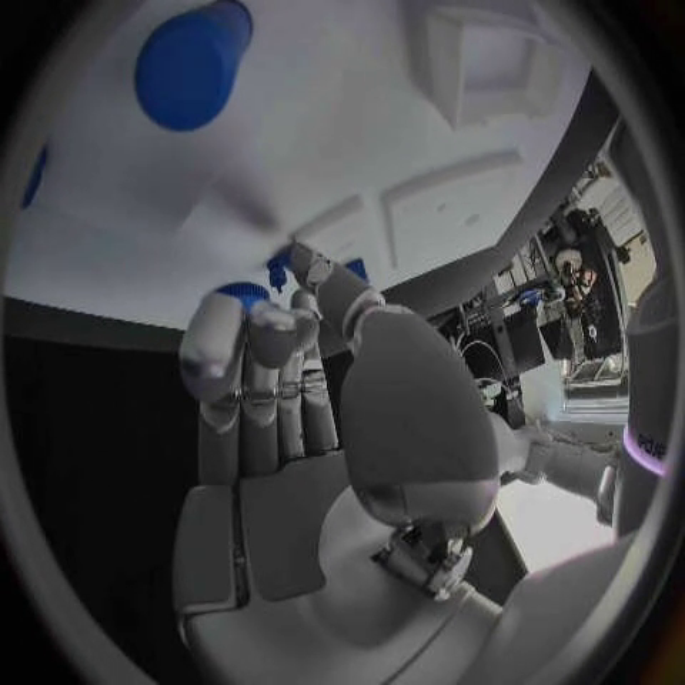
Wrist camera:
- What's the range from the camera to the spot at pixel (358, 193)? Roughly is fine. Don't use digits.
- eleven centimetres
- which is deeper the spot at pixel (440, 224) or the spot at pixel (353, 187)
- the spot at pixel (440, 224)
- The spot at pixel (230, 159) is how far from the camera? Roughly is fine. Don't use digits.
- six centimetres
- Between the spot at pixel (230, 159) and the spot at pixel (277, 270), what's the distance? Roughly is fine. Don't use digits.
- eight centimetres
